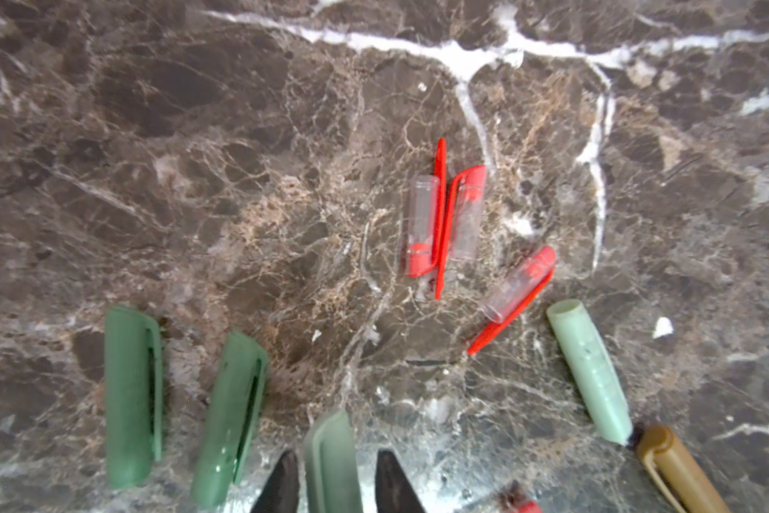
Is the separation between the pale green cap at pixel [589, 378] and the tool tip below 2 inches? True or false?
False
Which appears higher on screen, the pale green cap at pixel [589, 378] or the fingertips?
The pale green cap at pixel [589, 378]
